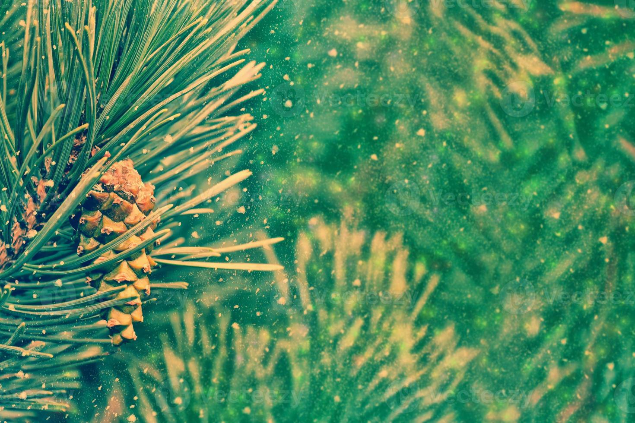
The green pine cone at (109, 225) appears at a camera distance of 22.3 cm.
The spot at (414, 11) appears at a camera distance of 28.9 cm.
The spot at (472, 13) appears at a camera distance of 28.9 cm.
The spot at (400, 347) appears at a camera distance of 29.4 cm.
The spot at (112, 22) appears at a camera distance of 21.2 cm.
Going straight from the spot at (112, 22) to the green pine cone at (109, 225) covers 6.4 cm.
